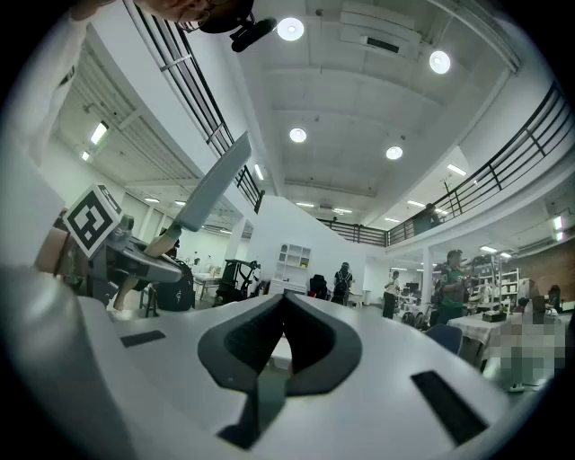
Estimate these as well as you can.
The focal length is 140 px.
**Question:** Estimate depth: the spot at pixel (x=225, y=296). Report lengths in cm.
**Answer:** 223.7 centimeters.

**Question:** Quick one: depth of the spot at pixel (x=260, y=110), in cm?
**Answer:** 347.7 centimeters.

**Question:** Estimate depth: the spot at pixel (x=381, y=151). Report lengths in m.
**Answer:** 4.216 meters.

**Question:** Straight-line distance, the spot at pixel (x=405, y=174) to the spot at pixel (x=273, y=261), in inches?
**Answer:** 238.3 inches.

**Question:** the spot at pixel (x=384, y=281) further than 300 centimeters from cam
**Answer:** Yep.

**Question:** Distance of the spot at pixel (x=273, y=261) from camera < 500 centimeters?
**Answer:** Yep.

